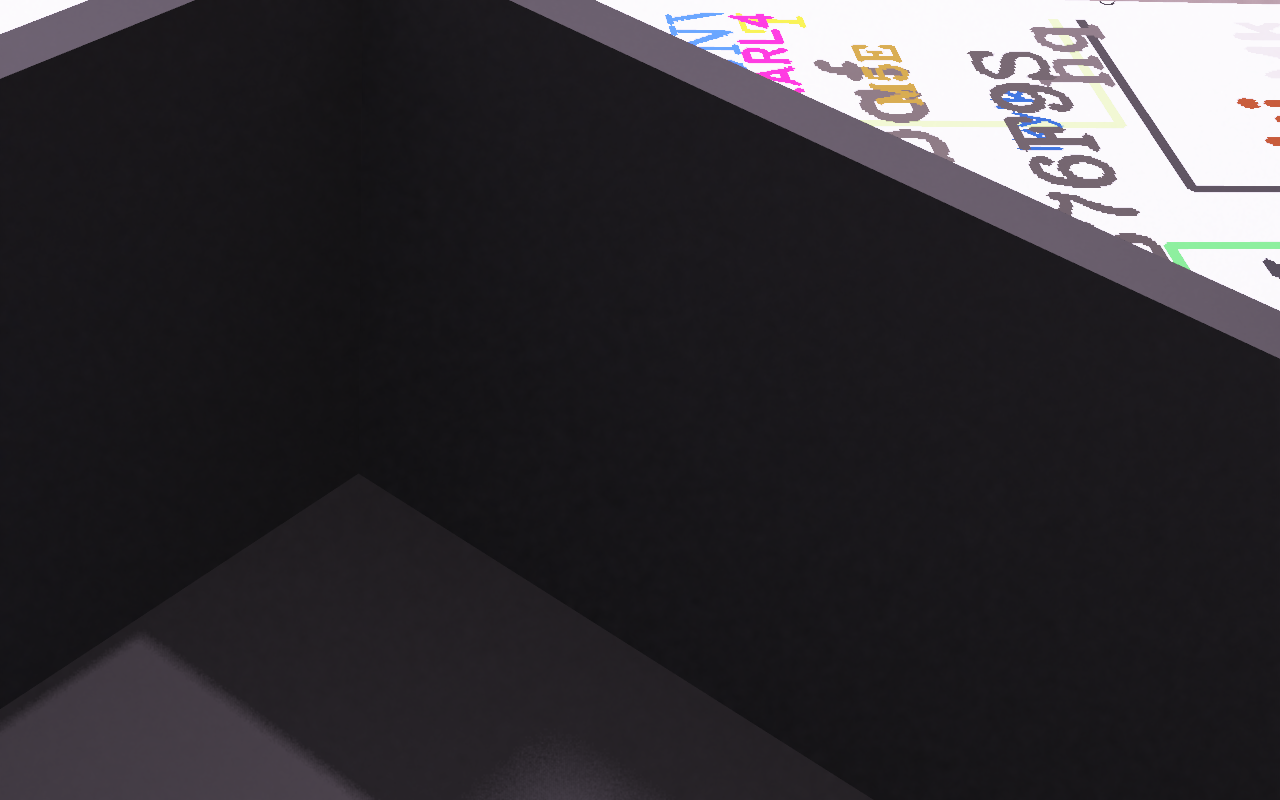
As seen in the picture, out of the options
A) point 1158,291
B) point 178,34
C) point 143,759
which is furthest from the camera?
point 143,759

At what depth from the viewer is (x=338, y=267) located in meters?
0.358

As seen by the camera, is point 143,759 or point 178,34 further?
point 143,759

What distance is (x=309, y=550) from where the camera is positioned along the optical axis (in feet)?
1.232

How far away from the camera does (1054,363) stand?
10.78 inches

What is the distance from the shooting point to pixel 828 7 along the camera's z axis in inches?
22.97

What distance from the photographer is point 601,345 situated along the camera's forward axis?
0.331 m

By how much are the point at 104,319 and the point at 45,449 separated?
0.077 feet

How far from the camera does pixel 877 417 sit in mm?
299

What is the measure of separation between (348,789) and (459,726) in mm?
24

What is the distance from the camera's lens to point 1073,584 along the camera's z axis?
29.0 centimetres

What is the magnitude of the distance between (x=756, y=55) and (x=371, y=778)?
0.937ft

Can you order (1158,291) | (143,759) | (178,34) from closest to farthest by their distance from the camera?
(1158,291), (178,34), (143,759)

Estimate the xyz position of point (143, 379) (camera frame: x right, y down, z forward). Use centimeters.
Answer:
(-8.3, -0.3, 32.9)

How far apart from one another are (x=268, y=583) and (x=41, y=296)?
86 millimetres

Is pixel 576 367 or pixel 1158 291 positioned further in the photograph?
pixel 576 367

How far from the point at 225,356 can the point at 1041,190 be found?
249 mm

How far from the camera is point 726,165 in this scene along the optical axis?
296 millimetres

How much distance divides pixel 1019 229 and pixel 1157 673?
70 millimetres

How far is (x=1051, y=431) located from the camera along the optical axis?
0.917ft

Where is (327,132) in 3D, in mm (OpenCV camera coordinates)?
(-54, -46, 338)

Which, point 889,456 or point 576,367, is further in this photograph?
point 576,367

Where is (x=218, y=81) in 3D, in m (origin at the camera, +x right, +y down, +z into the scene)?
(-0.067, -0.050, 0.311)
